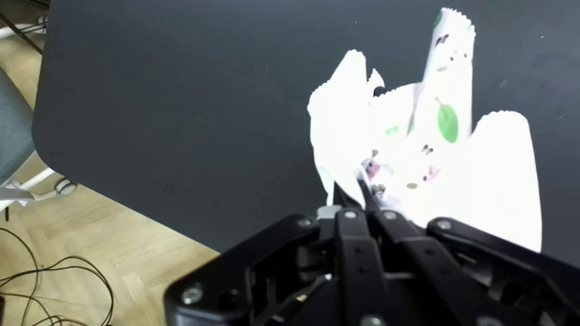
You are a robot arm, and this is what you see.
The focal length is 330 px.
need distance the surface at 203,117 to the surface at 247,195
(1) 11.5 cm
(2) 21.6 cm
1

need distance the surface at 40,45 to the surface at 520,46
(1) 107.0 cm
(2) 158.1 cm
2

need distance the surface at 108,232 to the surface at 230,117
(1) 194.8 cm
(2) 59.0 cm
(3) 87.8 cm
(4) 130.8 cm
4

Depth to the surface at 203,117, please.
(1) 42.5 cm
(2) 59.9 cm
1

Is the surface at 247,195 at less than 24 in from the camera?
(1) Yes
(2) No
1

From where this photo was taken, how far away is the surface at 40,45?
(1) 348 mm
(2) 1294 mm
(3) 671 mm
2

